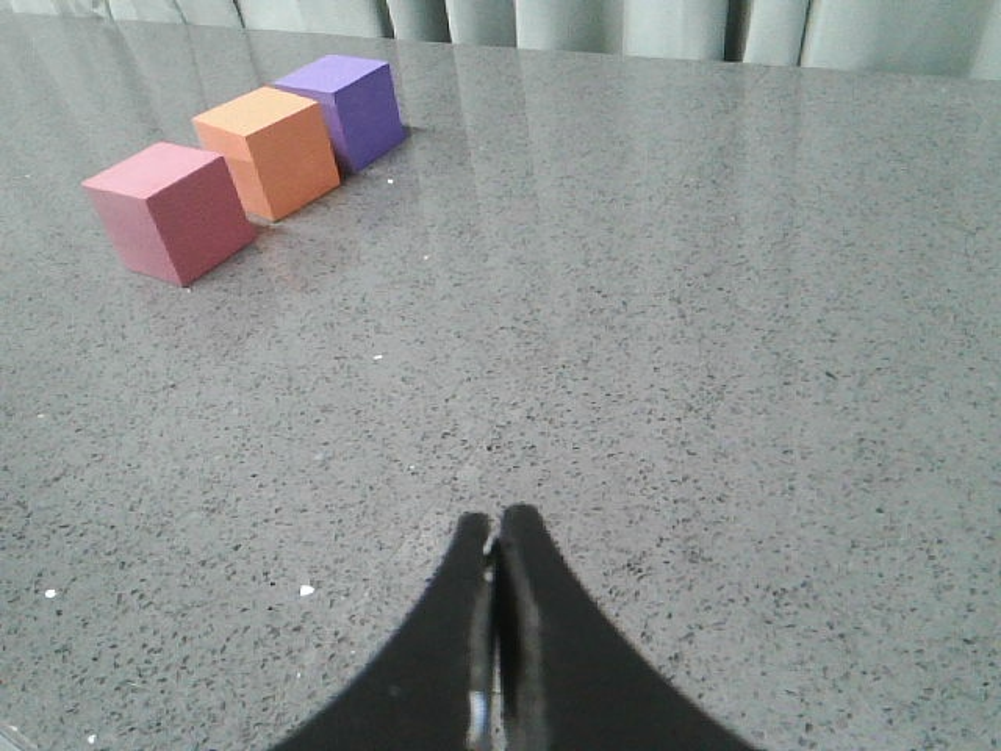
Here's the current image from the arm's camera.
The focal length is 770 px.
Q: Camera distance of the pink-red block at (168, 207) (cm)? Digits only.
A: 44.0
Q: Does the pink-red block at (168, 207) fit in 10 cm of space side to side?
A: Yes.
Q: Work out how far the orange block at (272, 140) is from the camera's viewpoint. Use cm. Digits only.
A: 49.1
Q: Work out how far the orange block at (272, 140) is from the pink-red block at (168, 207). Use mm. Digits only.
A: 85
